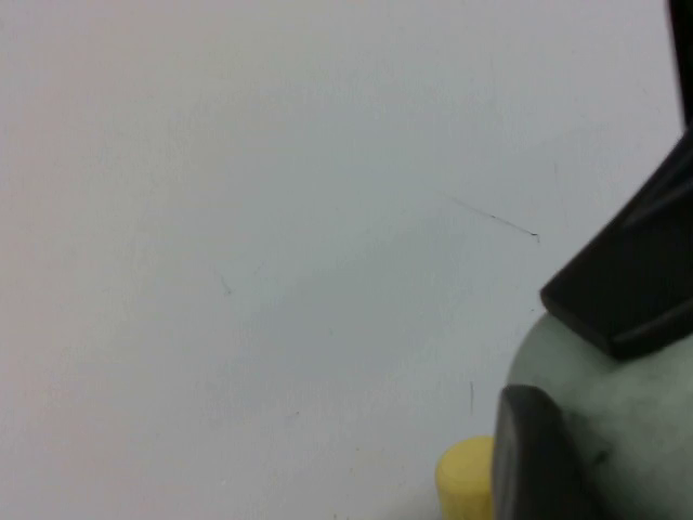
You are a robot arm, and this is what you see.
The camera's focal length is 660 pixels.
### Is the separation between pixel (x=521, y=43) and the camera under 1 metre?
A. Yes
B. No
A.

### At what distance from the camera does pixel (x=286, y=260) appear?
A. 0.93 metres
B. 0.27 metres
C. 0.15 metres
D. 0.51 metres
D.

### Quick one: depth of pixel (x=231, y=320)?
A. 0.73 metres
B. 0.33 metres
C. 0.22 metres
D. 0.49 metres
D.

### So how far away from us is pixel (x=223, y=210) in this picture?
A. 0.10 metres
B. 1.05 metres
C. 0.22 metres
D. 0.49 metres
D.

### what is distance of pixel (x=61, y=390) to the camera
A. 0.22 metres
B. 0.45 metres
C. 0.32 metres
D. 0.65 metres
B.

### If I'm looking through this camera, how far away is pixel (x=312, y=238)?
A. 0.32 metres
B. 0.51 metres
B.

